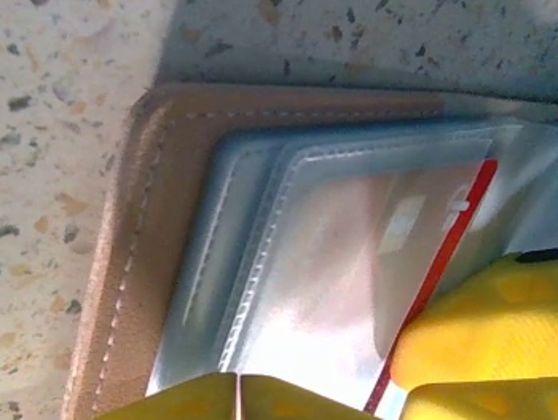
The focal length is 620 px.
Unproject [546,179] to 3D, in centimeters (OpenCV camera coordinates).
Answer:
(6.0, -0.7, 14.4)

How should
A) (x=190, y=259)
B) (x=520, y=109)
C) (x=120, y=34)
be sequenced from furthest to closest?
1. (x=520, y=109)
2. (x=190, y=259)
3. (x=120, y=34)

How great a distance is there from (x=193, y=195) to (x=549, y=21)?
7.9 cm

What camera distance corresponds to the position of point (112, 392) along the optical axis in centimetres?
9.1

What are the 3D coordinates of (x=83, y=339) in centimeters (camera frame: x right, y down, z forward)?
(-2.7, 1.8, 8.5)

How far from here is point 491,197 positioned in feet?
0.429

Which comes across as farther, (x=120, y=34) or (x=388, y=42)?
(x=388, y=42)

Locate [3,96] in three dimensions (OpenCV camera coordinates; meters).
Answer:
(-0.028, -0.011, 0.060)

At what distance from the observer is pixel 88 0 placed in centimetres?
6.0

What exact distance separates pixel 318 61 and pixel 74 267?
0.140 feet

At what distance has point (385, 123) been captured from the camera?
0.321ft

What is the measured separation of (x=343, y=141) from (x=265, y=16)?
0.073ft

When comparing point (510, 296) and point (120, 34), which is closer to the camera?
point (120, 34)

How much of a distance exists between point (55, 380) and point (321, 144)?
5.0 cm

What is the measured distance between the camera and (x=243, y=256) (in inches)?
3.49

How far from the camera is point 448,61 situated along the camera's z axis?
0.344 ft

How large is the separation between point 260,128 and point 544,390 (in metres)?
0.067

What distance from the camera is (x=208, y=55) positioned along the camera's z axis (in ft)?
0.241

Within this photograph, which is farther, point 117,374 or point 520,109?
point 520,109

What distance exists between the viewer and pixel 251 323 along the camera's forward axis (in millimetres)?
98

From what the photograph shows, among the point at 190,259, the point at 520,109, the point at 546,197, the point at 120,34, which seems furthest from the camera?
the point at 546,197

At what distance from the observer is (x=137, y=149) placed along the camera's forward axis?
0.073 m

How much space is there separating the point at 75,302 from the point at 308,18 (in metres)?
0.048
